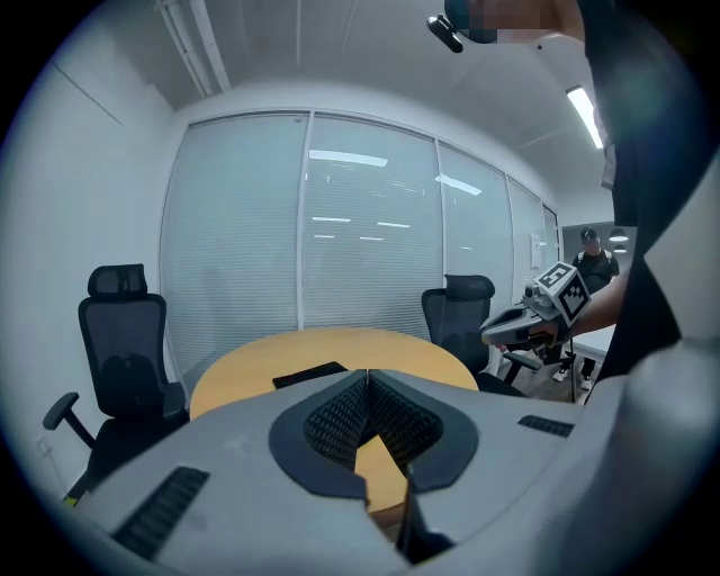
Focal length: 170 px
What is the distance between the camera and point column 335, row 280? Measure in centimetres. -> approx. 106.0cm
which is nearer, point column 426, row 332 or point column 408, row 352 -> point column 408, row 352
Is point column 336, row 215 more distant from the camera than 200cm? -> no
What's the distance between point column 335, row 280 and point column 352, row 330? Measure in centimetres. -> approx. 32.6cm
Calculate the distance from point column 263, row 215 to point column 408, row 352. Measure in centimetres. -> approx. 112.7cm
